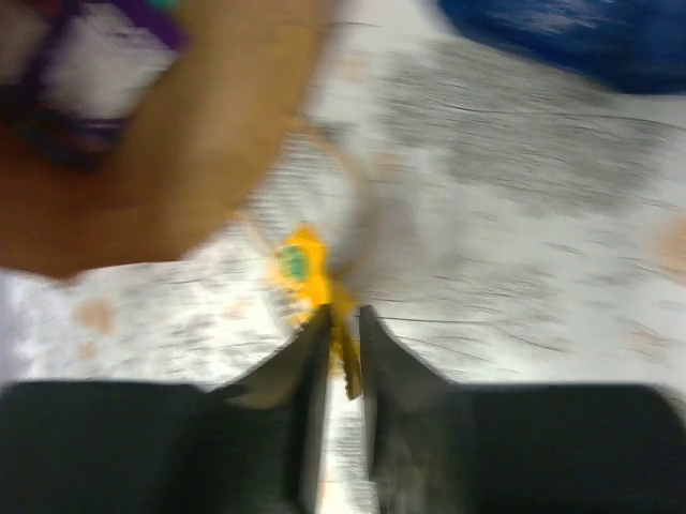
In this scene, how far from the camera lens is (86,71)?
0.31 m

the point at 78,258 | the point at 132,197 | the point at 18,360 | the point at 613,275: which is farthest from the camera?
the point at 18,360

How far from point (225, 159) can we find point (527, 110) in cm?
19.2

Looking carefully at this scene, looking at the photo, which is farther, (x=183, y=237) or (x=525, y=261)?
(x=183, y=237)

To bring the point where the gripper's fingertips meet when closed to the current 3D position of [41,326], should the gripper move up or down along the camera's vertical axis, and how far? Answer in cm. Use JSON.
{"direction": "down", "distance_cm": 5.8}

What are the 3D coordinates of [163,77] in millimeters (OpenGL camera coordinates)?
(-141, 142, -320)

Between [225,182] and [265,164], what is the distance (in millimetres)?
34

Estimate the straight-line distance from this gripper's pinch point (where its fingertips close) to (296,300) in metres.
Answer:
0.12

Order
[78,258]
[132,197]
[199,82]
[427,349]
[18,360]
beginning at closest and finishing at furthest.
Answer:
[427,349] < [78,258] < [199,82] < [132,197] < [18,360]

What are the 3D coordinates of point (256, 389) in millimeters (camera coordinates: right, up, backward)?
(-16, -23, -76)

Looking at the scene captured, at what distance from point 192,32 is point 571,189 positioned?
275mm

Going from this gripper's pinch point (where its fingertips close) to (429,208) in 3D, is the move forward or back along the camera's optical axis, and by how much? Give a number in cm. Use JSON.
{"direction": "forward", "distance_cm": 6.1}

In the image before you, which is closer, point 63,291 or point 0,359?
point 63,291

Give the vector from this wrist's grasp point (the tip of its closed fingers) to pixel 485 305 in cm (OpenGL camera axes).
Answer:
(6.6, -0.2, -5.0)

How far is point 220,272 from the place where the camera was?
30.4 centimetres

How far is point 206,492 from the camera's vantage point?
0.112ft

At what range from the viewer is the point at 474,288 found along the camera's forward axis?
201 millimetres

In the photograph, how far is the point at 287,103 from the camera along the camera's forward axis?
9.83 inches

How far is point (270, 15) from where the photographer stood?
25.0 centimetres

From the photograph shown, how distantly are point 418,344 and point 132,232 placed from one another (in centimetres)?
21.3

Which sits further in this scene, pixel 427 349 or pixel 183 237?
pixel 183 237

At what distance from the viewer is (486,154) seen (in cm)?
19.3

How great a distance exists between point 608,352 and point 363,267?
12.2cm

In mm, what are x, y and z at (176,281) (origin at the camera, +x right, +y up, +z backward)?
(-136, -15, -334)

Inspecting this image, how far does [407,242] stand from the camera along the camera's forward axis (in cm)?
21.9

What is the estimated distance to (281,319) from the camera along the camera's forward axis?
0.27 metres

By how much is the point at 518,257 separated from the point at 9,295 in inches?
25.11
